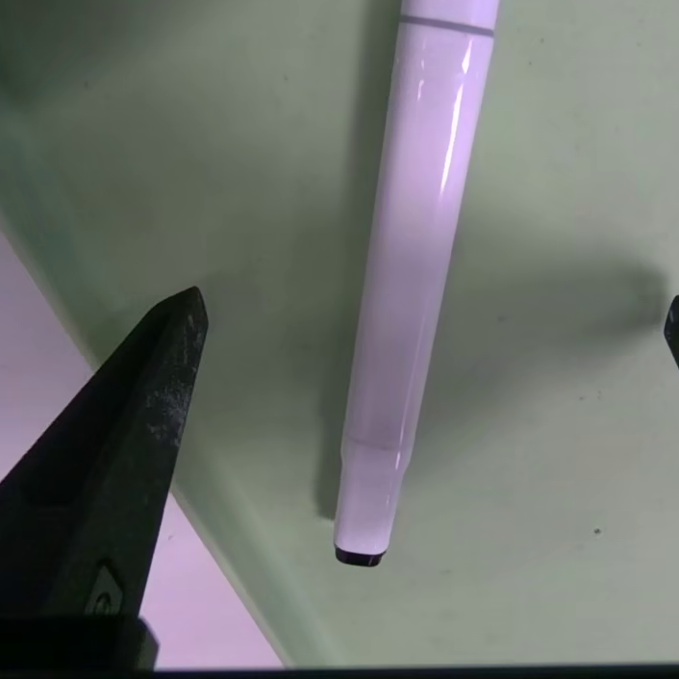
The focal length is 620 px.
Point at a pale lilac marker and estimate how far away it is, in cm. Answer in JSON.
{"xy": [444, 45], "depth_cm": 10.1}
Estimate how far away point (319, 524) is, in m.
0.161
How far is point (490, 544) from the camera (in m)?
0.162
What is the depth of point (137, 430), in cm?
8.7
